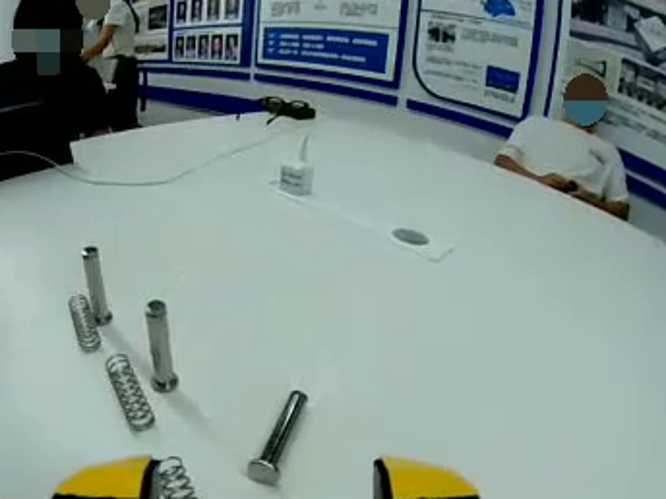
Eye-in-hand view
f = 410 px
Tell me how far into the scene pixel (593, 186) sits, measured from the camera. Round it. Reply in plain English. The camera is separated from pixel (593, 186) by 141 centimetres.
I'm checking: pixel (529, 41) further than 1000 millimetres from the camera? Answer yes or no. Yes
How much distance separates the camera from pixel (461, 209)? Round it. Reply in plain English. Looking through the camera, pixel (461, 209) is about 58 centimetres away.
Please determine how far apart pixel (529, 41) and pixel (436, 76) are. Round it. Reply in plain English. The vector from pixel (529, 41) to pixel (436, 76) has a length of 57 centimetres.
